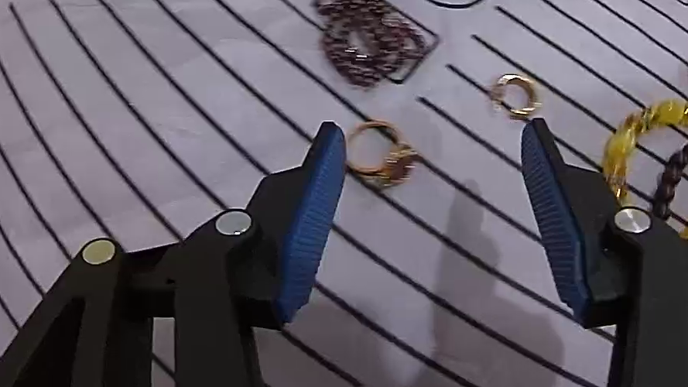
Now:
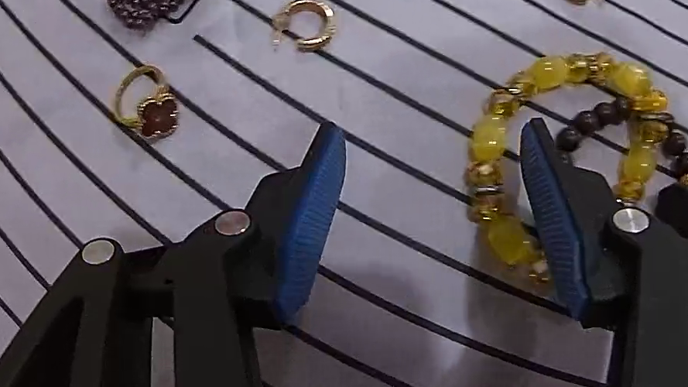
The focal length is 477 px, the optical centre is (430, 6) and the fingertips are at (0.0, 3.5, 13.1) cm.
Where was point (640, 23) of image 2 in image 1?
out of view
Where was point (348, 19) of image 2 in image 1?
[547, 95]
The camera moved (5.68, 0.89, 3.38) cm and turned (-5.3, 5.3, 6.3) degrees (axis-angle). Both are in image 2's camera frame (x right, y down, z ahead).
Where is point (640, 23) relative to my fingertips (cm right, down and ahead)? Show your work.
Match in image 1: out of view, so can't triangulate
Depth by eye ~ 16.9 cm
Right of the camera ~ 8.0 cm
Down from the camera ~ 0.6 cm
From the fingertips = (right, down, depth) - fingertips = (8.0, 0.6, 16.9) - (0.0, 3.5, 13.1) = (8.0, -2.9, 3.8) cm
Between the fingers? no
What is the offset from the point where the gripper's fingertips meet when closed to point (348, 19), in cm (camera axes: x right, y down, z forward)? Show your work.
Match in image 1: (547, 95)
Lens distortion: small
Corrected for the turn = (547, 95) rotated by (5.3, -5.3, -6.3) degrees = (506, 38)
Parallax in x = 506 - 348 = 158 px
Pixels from centre = 506 - 430 = 76 px
Depth = (focal length * move right - pixels from centre * move ahead) / parallax = (477 * 5.68 - 76 * 3.38) / 158 = (2709.36 - 256.88) / 158 = 2452.48 / 158 = 15.5 cm
Right of the camera = (x - centre x) * depth / focal length = (348 - 430) * 15.5 / 477 = -2.7 cm
Down from the camera = (y - centre y) * depth / focal length = (19 - 6) * 15.5 / 477 = 0.4 cm
From the fingertips = (right, down, depth) - fingertips = (-2.7, 0.4, 15.5) - (0.0, 3.5, 13.1) = (-2.7, -3.1, 2.4) cm
Between the fingers? no
